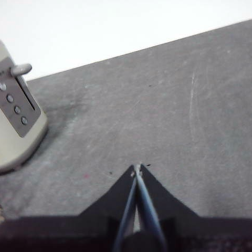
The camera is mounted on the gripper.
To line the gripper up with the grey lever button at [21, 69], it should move 180 mm to the left and 19 mm up.
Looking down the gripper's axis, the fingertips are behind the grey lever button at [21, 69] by 275 mm.
